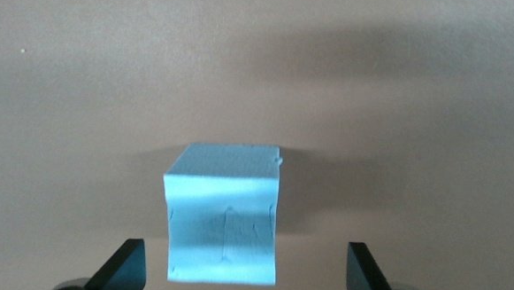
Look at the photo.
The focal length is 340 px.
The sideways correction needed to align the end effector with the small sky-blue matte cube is 1.3 centimeters left.
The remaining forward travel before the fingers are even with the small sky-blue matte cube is 0.6 centimeters.
